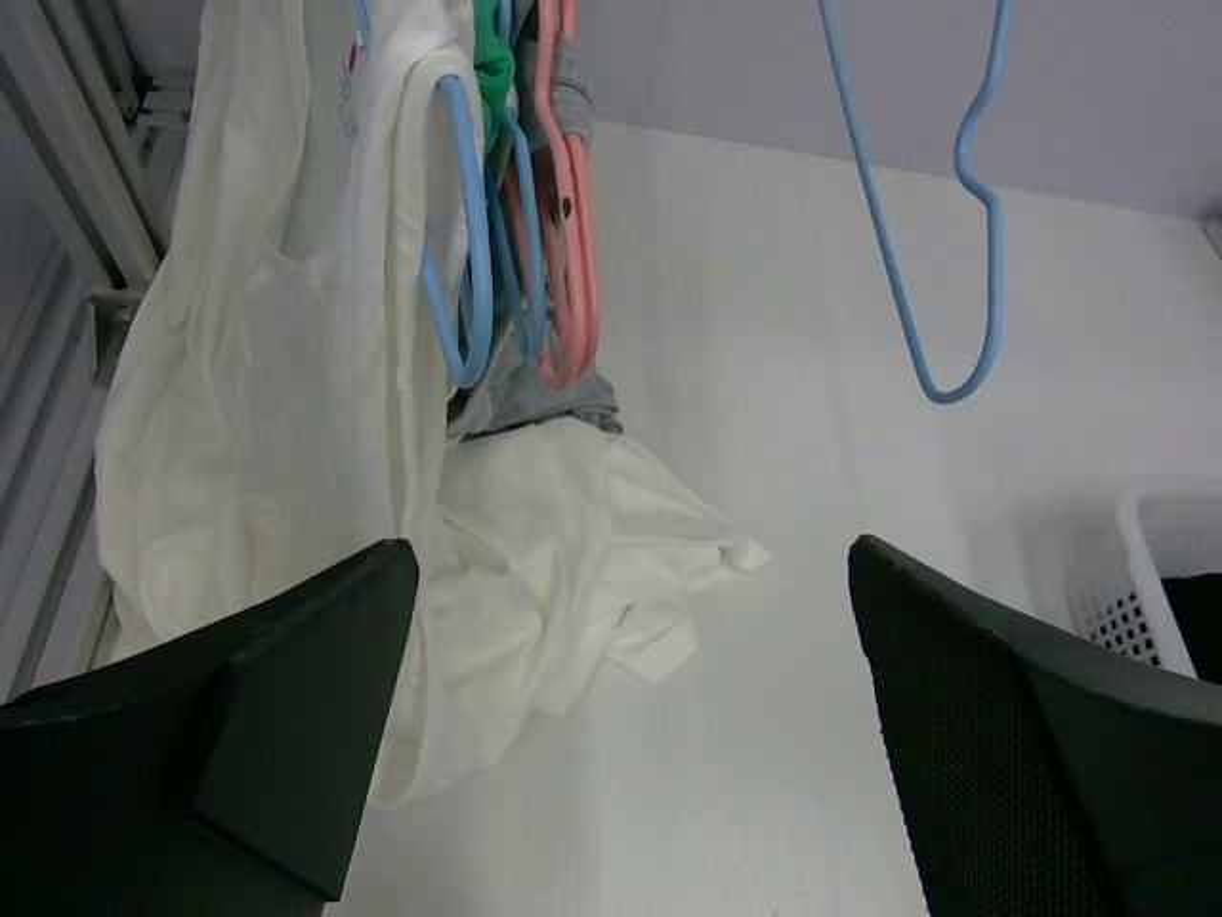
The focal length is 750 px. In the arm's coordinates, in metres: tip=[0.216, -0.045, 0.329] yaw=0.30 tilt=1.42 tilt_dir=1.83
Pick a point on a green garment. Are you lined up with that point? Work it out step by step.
Green garment: pixel (493, 56)
Going straight down, the gripper lands at: (502, 783)
Error right in the image ≈ -0.039 m
Error up in the image ≈ 0.116 m
Image right, in the arm's axes = (cos(yaw), sin(yaw)) = (cos(0.30), sin(0.30)) = (0.955, 0.296)
Image up, in the arm's axes = (-sin(yaw), cos(yaw)) = (-0.296, 0.955)
Move = error right · image right + error up · image up = -0.039 · (0.955, 0.296) + 0.116 · (-0.296, 0.955) = (-0.072, 0.099) m
New position = tip + move = (0.216, -0.045) + (-0.072, 0.099) = (0.144, 0.054) m
Length of the move = √((-0.072)² + 0.099²) = 0.122 m
Lined up (within 0.02 m)? 0.122 ≥ 0.02, so no
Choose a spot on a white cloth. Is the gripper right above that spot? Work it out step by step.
White cloth: pixel (273, 434)
Going straight down, the gripper lands at: (502, 783)
Error right in the image ≈ -0.128 m
Error up in the image ≈ 0.128 m
Image right, in the arm's axes = (cos(yaw), sin(yaw)) = (cos(0.30), sin(0.30)) = (0.955, 0.296)
Image up, in the arm's axes = (-sin(yaw), cos(yaw)) = (-0.296, 0.955)
Move = error right · image right + error up · image up = -0.128 · (0.955, 0.296) + 0.128 · (-0.296, 0.955) = (-0.160, 0.084) m
New position = tip + move = (0.216, -0.045) + (-0.160, 0.084) = (0.056, 0.039) m
Length of the move = √((-0.160)² + 0.084²) = 0.181 m
Lined up (within 0.02 m)? 0.181 ≥ 0.02, so no
